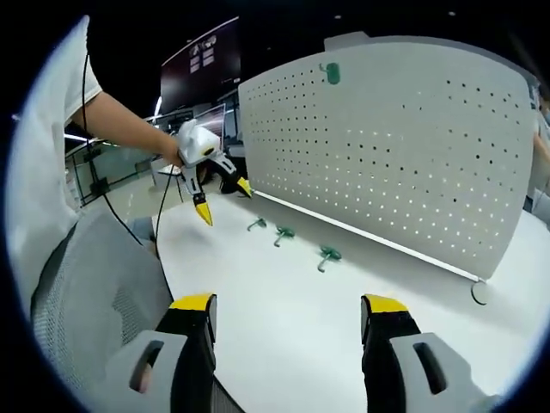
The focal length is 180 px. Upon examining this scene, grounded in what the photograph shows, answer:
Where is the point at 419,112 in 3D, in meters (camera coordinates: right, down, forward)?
(0.201, -0.148, 0.185)

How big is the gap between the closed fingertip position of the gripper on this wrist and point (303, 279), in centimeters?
14.9

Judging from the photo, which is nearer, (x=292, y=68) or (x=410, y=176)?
(x=410, y=176)

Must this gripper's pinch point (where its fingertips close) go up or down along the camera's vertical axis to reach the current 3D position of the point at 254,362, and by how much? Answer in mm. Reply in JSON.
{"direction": "down", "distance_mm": 114}

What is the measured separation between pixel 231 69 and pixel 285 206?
58.3 cm

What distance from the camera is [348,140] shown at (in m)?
0.301

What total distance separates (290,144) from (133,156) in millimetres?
6369

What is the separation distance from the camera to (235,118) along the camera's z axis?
480.7 cm

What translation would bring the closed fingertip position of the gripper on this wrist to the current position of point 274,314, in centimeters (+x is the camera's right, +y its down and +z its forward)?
(-2.5, 8.0, 8.5)

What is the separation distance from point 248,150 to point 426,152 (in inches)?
19.20

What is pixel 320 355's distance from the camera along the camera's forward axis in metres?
0.155

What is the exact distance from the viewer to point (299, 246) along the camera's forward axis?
13.43 inches

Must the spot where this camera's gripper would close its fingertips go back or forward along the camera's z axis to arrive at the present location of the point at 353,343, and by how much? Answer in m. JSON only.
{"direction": "forward", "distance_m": 0.034}

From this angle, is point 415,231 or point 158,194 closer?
point 415,231

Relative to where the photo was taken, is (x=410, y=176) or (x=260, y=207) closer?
(x=410, y=176)

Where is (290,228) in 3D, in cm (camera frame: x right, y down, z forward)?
(1.3, 3.6, 40.0)

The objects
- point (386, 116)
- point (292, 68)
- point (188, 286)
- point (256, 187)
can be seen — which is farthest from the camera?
point (256, 187)

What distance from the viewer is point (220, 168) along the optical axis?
0.366 metres

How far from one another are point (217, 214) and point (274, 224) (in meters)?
0.181

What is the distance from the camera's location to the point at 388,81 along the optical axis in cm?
19.6

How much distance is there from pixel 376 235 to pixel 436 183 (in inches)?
6.31

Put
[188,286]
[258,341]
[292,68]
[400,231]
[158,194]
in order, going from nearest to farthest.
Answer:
[258,341] → [188,286] → [400,231] → [292,68] → [158,194]

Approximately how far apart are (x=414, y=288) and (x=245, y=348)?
10.08 inches

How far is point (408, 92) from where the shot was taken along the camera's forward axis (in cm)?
18.2

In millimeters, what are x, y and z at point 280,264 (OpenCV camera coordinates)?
(-8, 90, 302)

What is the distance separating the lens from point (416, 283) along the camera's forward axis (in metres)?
0.220

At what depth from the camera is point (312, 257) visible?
0.311m
